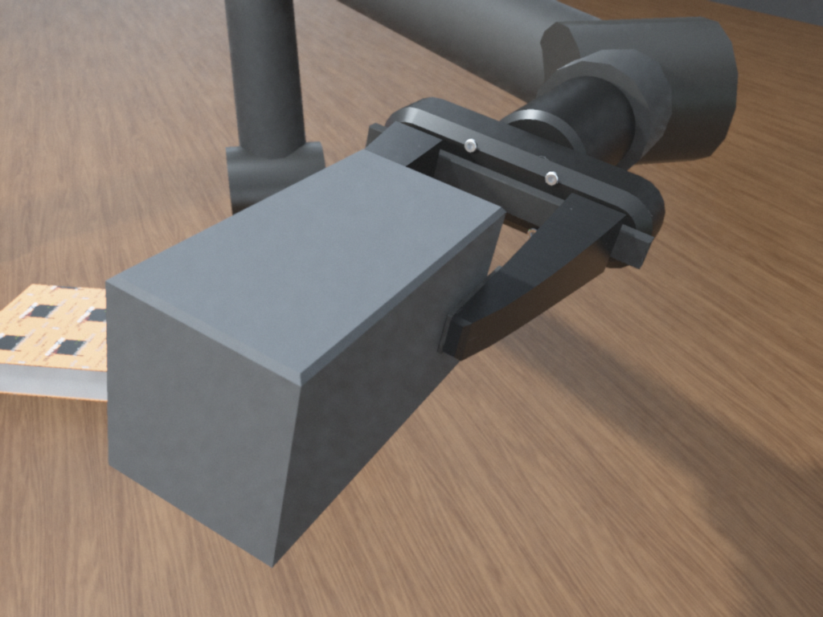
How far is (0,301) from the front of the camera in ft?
2.849

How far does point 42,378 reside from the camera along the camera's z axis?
71.0 centimetres

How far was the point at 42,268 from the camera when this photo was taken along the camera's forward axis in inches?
36.90

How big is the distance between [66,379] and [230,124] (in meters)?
0.824

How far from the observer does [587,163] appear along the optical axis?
1.007 ft

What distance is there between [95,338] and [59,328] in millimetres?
43

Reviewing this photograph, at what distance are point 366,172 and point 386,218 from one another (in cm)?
2.6

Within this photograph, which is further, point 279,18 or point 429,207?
point 279,18

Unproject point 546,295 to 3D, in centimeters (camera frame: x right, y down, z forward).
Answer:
(4.2, -0.4, 25.3)

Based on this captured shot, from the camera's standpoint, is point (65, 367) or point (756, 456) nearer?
point (756, 456)

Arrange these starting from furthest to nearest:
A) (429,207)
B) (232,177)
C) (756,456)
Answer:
(232,177) → (756,456) → (429,207)

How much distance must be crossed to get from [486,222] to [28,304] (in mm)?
696

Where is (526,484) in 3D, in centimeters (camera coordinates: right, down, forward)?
(8.8, 13.5, 62.2)

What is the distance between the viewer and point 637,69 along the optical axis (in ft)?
1.269

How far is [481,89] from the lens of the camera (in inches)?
65.23

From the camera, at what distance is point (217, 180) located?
3.911 feet

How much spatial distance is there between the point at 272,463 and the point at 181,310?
3.7 centimetres

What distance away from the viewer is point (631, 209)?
0.953 feet

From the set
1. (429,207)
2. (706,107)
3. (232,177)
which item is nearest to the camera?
(429,207)

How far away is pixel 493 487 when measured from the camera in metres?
0.619

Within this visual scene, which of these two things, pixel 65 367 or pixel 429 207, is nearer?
pixel 429 207

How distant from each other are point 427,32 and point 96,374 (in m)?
0.409

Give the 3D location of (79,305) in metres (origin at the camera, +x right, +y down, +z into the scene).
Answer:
(-0.325, -0.003, 0.793)
